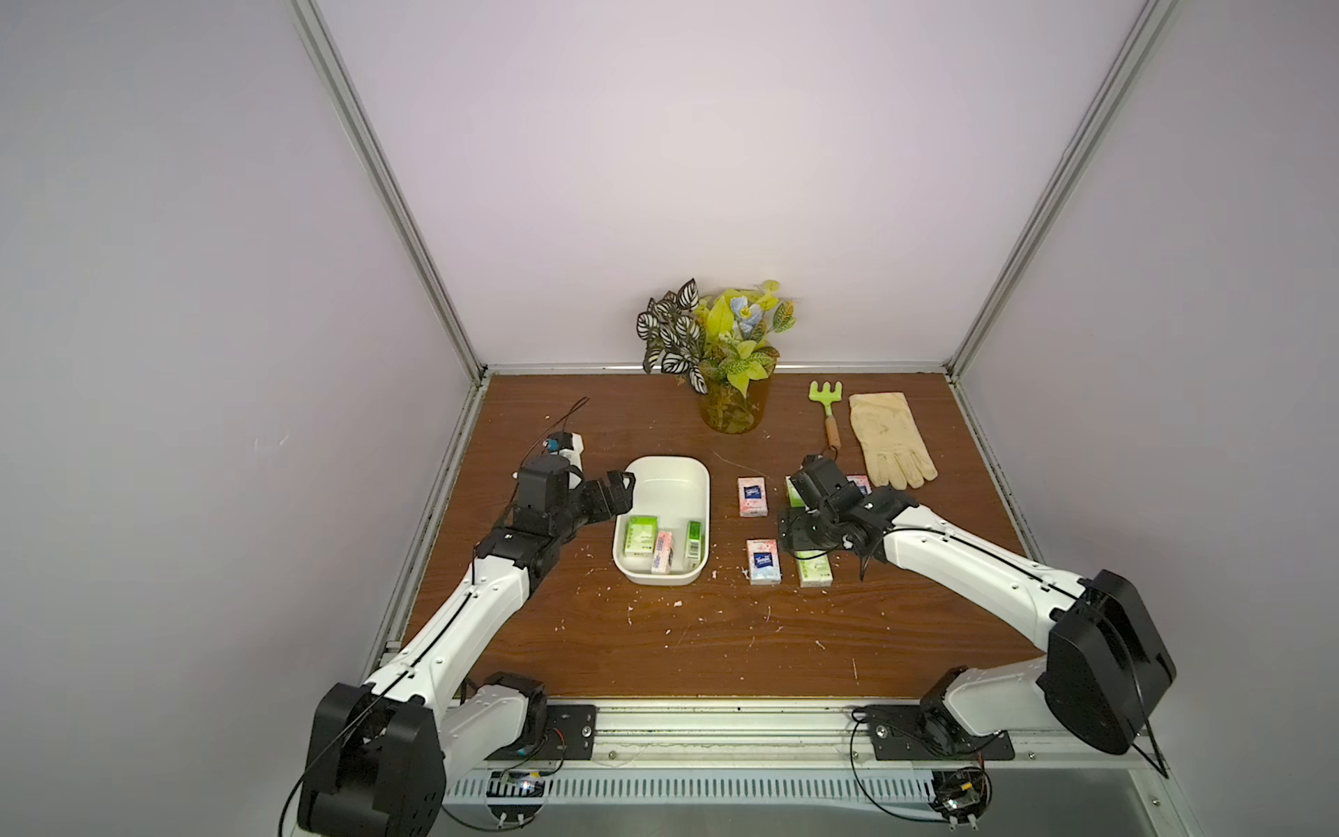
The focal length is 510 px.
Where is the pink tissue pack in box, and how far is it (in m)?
(765, 565), 0.891 m
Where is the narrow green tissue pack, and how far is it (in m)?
(694, 556), 0.870 m
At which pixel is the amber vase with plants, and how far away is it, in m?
(722, 339), 0.982 m
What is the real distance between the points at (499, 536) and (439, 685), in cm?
19.6
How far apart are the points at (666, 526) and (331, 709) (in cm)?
60.7
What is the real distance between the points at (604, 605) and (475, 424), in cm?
53.0
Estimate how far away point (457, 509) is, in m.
1.006
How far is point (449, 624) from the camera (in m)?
0.491
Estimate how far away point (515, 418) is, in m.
1.144
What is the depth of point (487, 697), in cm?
61.8
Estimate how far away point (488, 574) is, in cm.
55.6
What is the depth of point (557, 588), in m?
0.898
